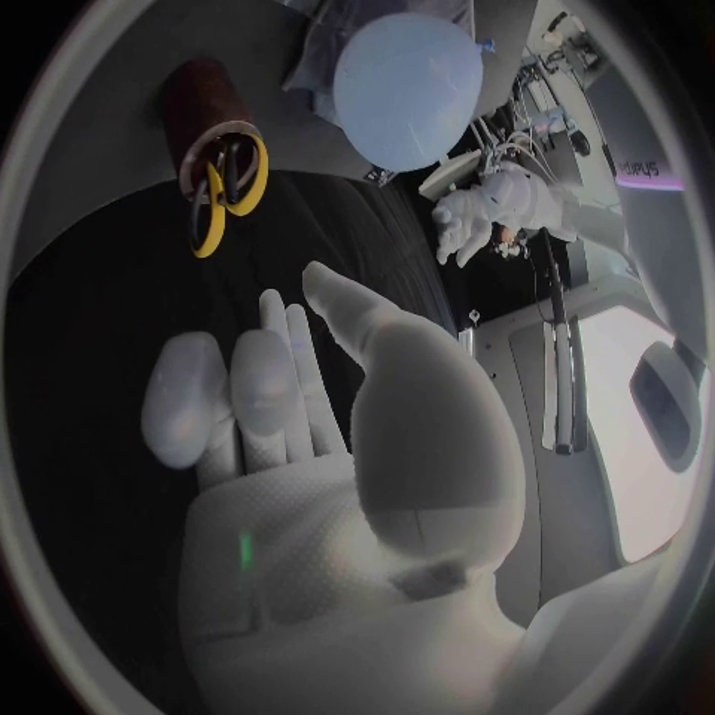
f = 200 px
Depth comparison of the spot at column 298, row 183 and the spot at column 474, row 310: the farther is the spot at column 474, row 310.
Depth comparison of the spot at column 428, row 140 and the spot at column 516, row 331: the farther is the spot at column 516, row 331.
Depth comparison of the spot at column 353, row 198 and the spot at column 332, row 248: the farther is the spot at column 353, row 198.
